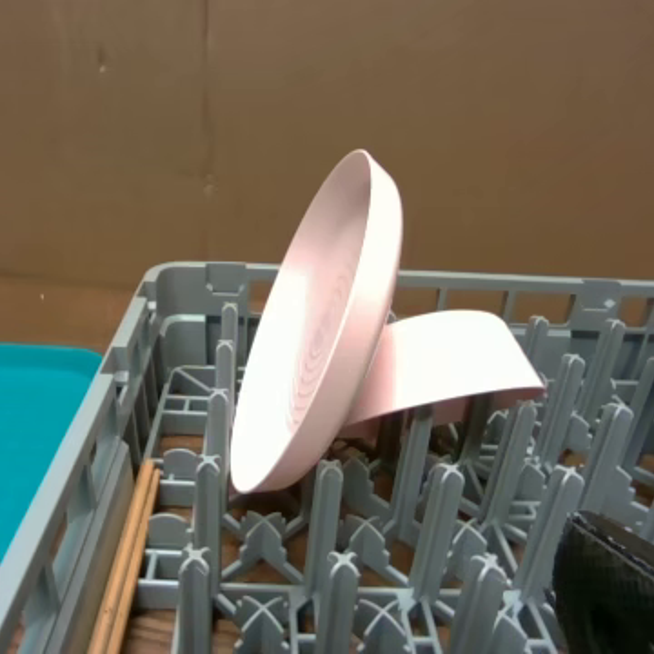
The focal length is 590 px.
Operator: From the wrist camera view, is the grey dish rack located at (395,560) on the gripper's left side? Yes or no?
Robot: No.
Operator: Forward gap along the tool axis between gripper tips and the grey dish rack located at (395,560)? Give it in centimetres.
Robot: That'd be 16.2 centimetres.
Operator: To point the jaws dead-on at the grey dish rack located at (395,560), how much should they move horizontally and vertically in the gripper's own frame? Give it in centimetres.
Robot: Move the gripper 6.5 centimetres to the right and 17.3 centimetres down.
